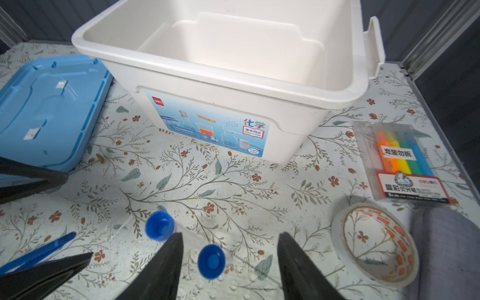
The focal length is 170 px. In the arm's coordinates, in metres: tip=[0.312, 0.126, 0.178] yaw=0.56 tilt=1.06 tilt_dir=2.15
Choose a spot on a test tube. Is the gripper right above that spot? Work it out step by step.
Test tube: at (210, 260)
Where the gripper would land: (232, 257)
Gap right in the image ≈ -0.011 m
Gap up in the image ≈ -0.008 m
Image right, in the arm's axes = (cos(yaw), sin(yaw)) = (cos(0.56), sin(0.56)) = (0.847, 0.531)
Image up, in the arm's axes = (-sin(yaw), cos(yaw)) = (-0.531, 0.847)
Move = gap right × image right + gap up × image up = -0.011 × (0.847, 0.531) + (-0.008) × (-0.531, 0.847) = (-0.005, -0.013) m
New position = tip + move = (0.312, 0.126) + (-0.005, -0.013) = (0.307, 0.113) m
Distance to move = √((-0.005)² + (-0.013)²) = 0.014 m
Lined up (within 0.02 m)? 0.014 < 0.02, so yes
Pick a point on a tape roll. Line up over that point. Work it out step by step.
Tape roll: at (376, 244)
Where the gripper would land: (232, 257)
Gap right in the image ≈ 0.200 m
Gap up in the image ≈ 0.013 m
Image right, in the arm's axes = (cos(yaw), sin(yaw)) = (cos(0.56), sin(0.56)) = (0.847, 0.531)
Image up, in the arm's axes = (-sin(yaw), cos(yaw)) = (-0.531, 0.847)
Move = gap right × image right + gap up × image up = 0.200 × (0.847, 0.531) + 0.013 × (-0.531, 0.847) = (0.162, 0.117) m
New position = tip + move = (0.312, 0.126) + (0.162, 0.117) = (0.474, 0.243) m
Distance to move = √(0.162² + 0.117²) = 0.200 m
Lined up already (within 0.02 m)? 0.200 ≥ 0.02, so no
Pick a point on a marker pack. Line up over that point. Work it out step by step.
Marker pack: at (400, 160)
Where the gripper would land: (232, 257)
Gap right in the image ≈ 0.277 m
Gap up in the image ≈ 0.122 m
Image right, in the arm's axes = (cos(yaw), sin(yaw)) = (cos(0.56), sin(0.56)) = (0.847, 0.531)
Image up, in the arm's axes = (-sin(yaw), cos(yaw)) = (-0.531, 0.847)
Move = gap right × image right + gap up × image up = 0.277 × (0.847, 0.531) + 0.122 × (-0.531, 0.847) = (0.170, 0.250) m
New position = tip + move = (0.312, 0.126) + (0.170, 0.250) = (0.482, 0.376) m
Distance to move = √(0.170² + 0.250²) = 0.302 m
Lined up already (within 0.02 m)? 0.302 ≥ 0.02, so no
